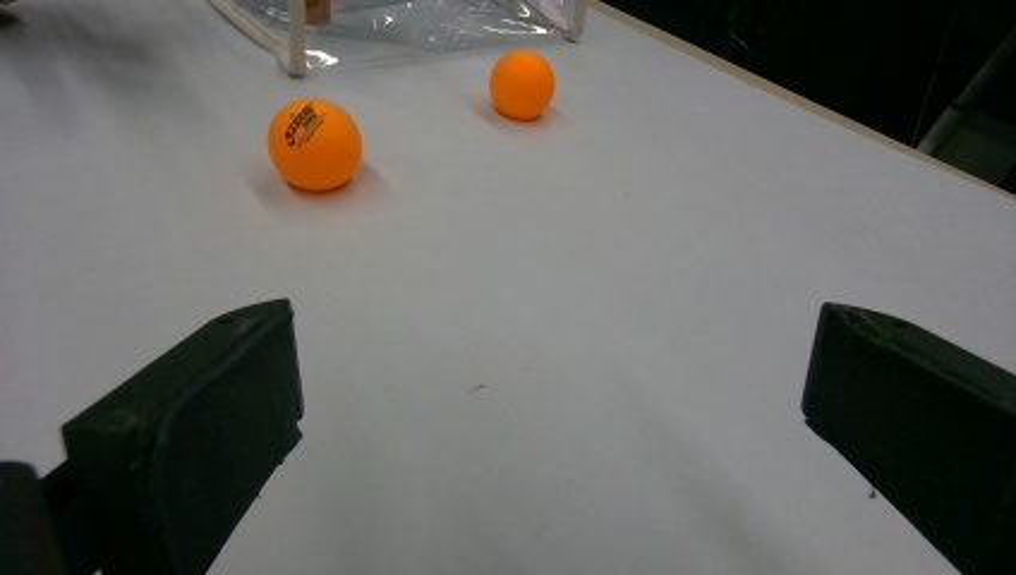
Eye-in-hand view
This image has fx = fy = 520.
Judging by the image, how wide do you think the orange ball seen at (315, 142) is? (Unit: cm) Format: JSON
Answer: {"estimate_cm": 3.7}
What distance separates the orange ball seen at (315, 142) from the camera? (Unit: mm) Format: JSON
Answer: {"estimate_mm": 215}
